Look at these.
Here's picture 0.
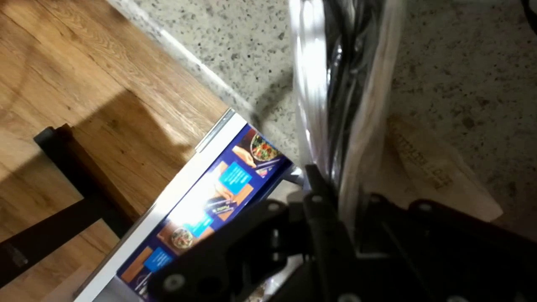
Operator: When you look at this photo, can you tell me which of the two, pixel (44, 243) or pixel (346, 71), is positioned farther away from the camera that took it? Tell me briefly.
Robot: Pixel (44, 243), it's more distant.
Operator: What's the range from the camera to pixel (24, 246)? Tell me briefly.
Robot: Looks like 69.9 cm.
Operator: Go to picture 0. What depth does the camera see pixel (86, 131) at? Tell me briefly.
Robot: About 112.1 cm.
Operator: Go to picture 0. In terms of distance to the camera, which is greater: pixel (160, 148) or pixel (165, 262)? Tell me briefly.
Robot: Pixel (160, 148) is deeper.
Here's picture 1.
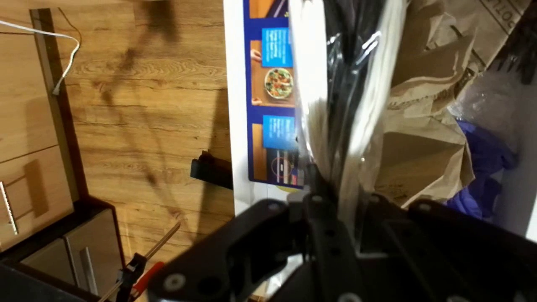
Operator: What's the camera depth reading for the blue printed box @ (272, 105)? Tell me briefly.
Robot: That's 24.0 cm.
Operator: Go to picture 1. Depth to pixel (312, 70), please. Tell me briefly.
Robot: About 13.6 cm from the camera.
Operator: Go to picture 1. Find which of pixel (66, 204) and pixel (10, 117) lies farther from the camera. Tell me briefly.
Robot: Pixel (66, 204) is deeper.
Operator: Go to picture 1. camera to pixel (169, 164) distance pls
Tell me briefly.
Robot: Pixel (169, 164) sits about 129.0 cm away.
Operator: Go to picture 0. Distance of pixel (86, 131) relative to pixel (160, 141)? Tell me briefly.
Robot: It comes to 26.8 cm.
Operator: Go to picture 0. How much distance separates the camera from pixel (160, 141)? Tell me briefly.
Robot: Maybe 113.0 cm.
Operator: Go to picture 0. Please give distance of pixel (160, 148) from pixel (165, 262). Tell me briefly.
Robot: Best guess: 85.2 cm.
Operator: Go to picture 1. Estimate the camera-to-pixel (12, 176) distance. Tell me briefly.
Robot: About 116.5 cm from the camera.
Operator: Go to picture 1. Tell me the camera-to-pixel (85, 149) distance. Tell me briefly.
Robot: About 139.5 cm.
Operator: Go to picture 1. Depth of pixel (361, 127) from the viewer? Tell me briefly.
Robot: Around 12.8 cm.
